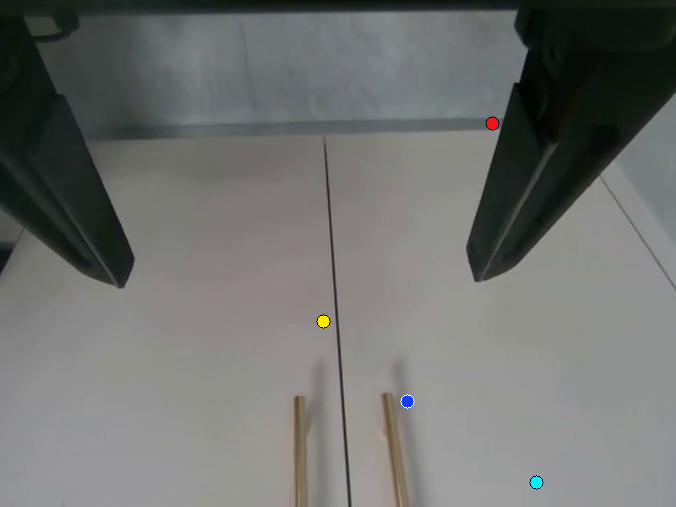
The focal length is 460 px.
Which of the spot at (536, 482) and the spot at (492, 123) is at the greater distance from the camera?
spot at (492, 123)

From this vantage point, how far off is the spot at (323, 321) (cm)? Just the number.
49.1

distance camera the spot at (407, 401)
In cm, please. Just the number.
42.9

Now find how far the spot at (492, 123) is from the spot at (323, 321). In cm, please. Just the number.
55.1

